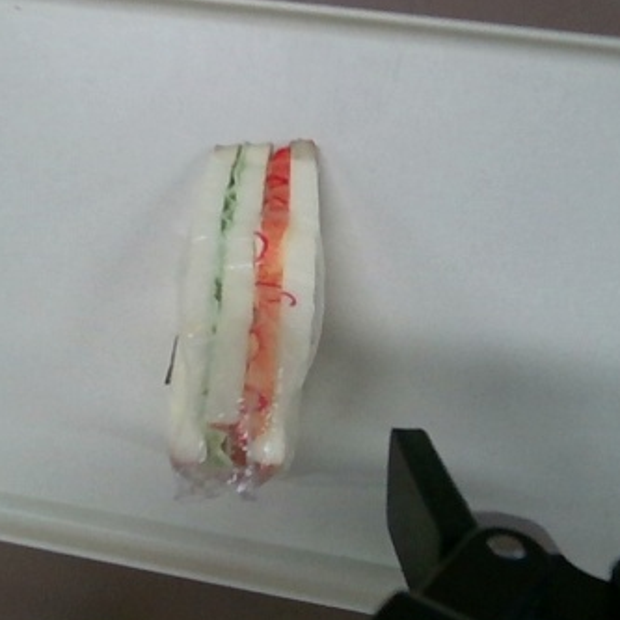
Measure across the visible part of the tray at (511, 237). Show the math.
Physical size ≈ 27.3 cm
Edges: (266, 593), (331, 8)
Apparent size = √((331 - 266)² + (593 - 8)²) = 589 px
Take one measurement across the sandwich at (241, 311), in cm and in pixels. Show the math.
Physical size ≈ 5.4 cm
Edges: (179, 304), (321, 322)
Apparent size = √((321 - 179)² + (322 - 304)²) = 143 px
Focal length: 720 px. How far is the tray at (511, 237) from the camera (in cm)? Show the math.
Depth = focal length · physical size / apparent size = 720 · 27.3 / 589 = 33.4 cm
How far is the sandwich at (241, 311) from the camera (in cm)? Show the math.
Depth = focal length · physical size / apparent size = 720 · 5.4 / 143 = 27.2 cm
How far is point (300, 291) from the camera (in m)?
0.270
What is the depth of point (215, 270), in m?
0.278
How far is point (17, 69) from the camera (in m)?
0.342
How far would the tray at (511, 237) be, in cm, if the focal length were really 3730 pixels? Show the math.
Depth = focal length · physical size / apparent size = 3730 · 27.3 / 589 = 172.9 cm
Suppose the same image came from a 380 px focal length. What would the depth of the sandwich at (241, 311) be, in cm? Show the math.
Depth = focal length · physical size / apparent size = 380 · 5.4 / 143 = 14.3 cm
